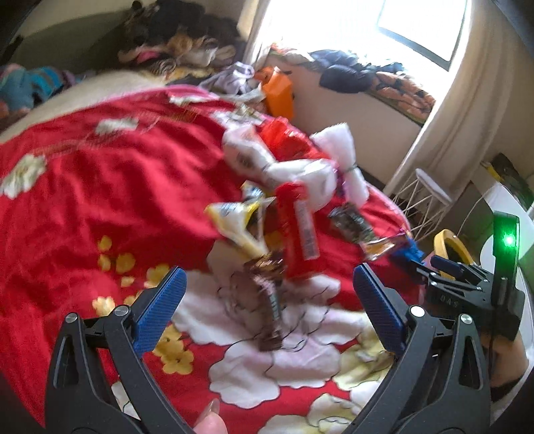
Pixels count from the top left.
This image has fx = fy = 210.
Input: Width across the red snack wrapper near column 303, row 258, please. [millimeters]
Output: 30 millimeters
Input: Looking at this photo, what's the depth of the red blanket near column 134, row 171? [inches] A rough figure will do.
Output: 9 inches
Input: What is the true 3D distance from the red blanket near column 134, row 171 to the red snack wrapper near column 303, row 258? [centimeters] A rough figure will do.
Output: 22 centimeters
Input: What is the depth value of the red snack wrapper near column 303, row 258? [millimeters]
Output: 173 millimeters
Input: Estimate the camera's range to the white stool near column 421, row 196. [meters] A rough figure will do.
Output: 1.02 meters
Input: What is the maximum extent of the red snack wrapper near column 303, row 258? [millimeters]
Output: 94 millimeters
